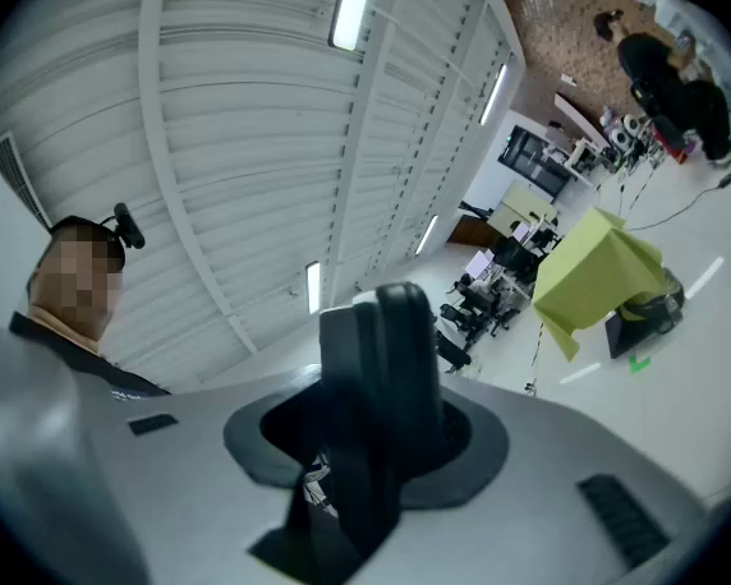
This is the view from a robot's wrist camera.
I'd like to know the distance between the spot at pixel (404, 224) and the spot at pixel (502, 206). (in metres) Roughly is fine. 4.02 metres
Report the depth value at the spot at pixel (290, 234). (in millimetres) 2269 millimetres
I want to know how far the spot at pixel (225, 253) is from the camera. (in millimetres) 1805 millimetres
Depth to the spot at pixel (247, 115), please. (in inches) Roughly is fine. 39 inches
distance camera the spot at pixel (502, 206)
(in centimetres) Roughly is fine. 526 centimetres
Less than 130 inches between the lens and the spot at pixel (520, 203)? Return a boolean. false
